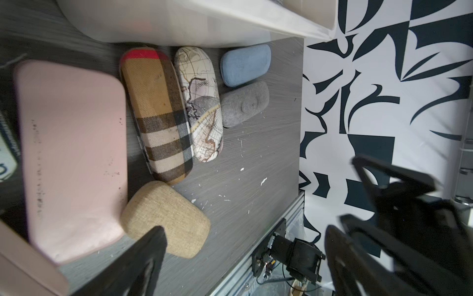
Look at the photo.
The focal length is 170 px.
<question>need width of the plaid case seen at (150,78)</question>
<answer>0.057 m</answer>
